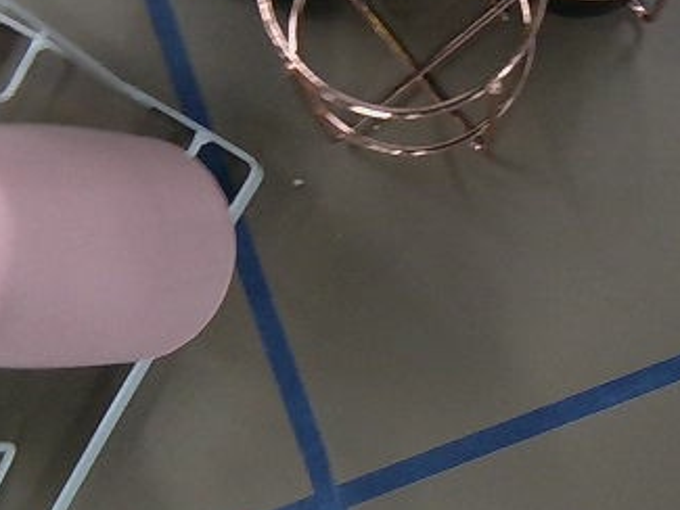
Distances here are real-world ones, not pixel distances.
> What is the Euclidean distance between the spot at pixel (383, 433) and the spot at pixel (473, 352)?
~4.9 centimeters
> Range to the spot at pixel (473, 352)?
~39.4 centimeters
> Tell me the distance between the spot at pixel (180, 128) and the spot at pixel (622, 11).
~19.0 centimeters
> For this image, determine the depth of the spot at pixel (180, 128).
~41.4 centimeters
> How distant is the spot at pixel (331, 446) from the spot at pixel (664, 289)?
~15.0 centimeters
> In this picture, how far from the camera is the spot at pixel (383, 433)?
~39.5 centimeters
